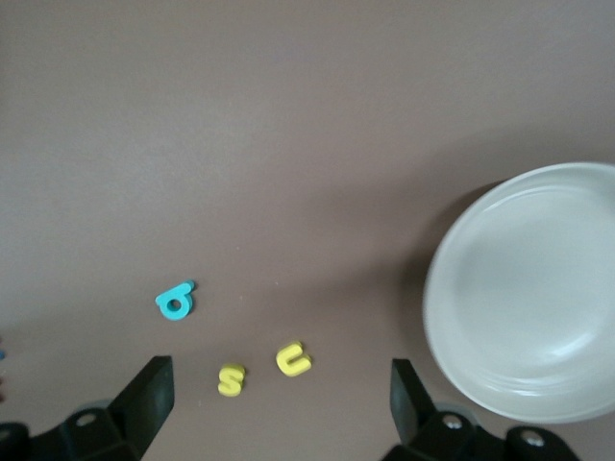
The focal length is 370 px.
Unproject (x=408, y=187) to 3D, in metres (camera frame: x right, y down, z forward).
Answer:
(0.074, -0.033, 0.279)

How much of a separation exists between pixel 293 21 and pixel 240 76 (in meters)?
0.053

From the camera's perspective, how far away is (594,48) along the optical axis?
0.260m

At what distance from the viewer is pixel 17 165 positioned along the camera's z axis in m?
0.285

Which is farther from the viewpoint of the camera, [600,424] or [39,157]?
[600,424]

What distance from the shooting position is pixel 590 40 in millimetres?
259

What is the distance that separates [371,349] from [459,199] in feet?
0.451

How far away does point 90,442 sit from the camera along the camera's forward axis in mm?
97

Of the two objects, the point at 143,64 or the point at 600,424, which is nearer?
the point at 143,64

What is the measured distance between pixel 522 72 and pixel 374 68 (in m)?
0.106

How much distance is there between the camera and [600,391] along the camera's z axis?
0.289 m

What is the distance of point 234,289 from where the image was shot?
0.297 meters

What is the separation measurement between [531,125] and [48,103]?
1.178 feet

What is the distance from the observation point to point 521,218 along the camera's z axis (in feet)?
0.900

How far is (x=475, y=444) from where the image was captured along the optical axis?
98mm

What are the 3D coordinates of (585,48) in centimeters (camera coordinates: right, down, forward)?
(19.4, -12.9, 26.0)
